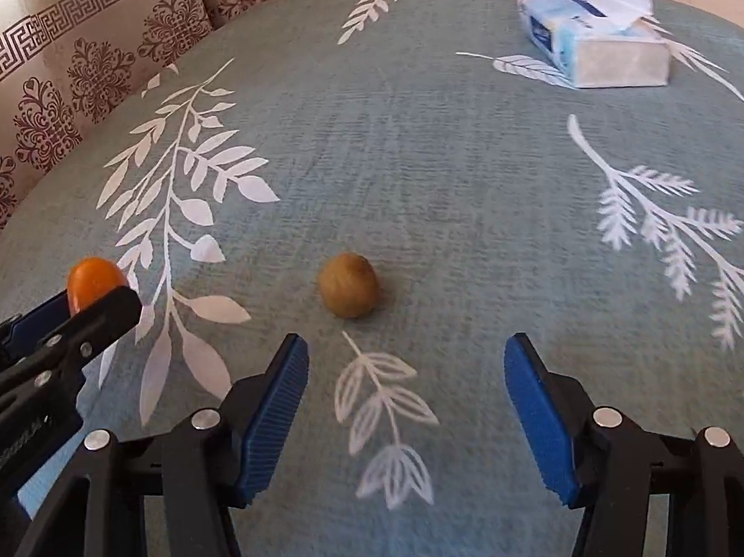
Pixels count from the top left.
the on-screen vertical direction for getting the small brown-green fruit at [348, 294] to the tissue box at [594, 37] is up
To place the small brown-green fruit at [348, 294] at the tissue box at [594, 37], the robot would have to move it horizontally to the right in the image.
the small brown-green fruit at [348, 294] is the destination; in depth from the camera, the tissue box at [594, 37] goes closer
